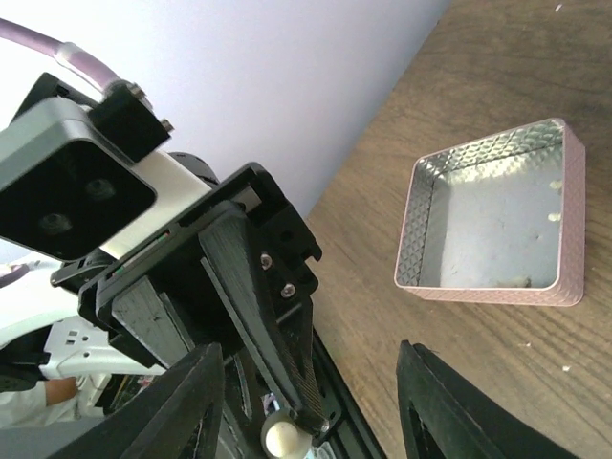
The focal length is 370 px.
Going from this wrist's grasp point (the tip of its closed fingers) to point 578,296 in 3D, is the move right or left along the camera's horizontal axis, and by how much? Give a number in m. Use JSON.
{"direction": "right", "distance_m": 0.236}

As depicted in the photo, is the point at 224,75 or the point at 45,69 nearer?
the point at 45,69

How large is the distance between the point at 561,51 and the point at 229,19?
18.15 inches

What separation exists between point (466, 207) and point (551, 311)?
15.3cm

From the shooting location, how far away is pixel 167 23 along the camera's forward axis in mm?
554

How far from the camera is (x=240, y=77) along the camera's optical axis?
629 millimetres

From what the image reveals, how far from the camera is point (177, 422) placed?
0.068m

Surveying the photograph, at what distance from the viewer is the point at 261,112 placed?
66.8 cm

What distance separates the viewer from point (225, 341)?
0.534ft

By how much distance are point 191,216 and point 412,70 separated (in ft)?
1.966

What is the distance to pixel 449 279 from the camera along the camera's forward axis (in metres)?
0.432

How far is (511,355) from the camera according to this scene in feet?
1.150

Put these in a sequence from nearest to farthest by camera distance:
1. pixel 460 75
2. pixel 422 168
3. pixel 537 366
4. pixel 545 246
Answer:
pixel 537 366 < pixel 545 246 < pixel 422 168 < pixel 460 75

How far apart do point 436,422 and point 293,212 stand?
123mm

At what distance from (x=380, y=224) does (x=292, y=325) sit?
418 mm

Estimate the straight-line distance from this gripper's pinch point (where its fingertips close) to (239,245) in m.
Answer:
0.056

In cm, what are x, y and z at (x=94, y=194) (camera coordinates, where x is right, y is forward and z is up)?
(-6.9, 12.1, 1.1)

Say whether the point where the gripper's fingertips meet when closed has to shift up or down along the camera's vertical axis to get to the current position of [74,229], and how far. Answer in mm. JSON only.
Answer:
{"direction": "up", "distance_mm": 35}

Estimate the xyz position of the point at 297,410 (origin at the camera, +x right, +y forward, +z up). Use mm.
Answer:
(-2, 107, -52)

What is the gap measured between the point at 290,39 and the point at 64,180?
60.3cm

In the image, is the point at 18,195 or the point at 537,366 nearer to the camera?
the point at 18,195

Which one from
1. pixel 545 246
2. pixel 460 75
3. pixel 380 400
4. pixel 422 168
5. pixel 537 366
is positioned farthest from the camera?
pixel 460 75

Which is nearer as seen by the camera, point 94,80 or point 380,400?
point 94,80

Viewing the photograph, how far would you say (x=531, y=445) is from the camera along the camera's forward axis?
0.169ft

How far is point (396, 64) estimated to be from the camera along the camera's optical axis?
71.8 cm

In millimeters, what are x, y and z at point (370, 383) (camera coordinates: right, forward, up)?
(83, 463, -192)

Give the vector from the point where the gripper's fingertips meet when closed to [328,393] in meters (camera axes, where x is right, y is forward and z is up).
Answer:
(0.031, 0.407, -0.187)
